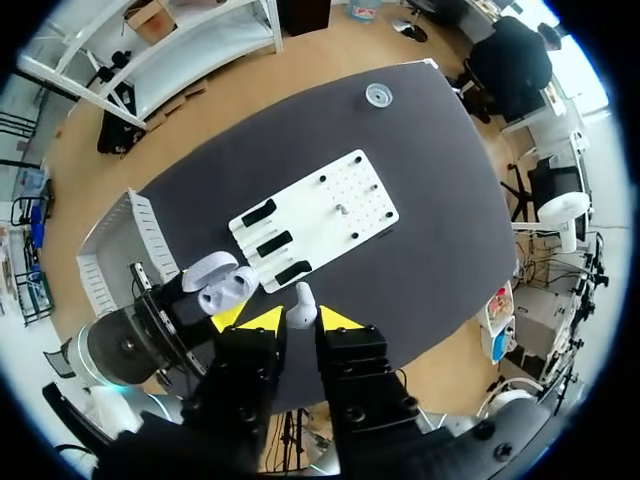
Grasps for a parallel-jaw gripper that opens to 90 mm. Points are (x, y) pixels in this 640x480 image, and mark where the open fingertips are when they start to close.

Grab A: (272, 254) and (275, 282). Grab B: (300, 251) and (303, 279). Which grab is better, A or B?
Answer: B

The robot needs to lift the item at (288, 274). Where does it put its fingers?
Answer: [[288, 259], [299, 279]]

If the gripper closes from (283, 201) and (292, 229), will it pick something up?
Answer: No

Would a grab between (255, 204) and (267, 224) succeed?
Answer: Yes

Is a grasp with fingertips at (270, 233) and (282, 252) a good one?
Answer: Yes

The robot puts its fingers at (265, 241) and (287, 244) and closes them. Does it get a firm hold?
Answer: No

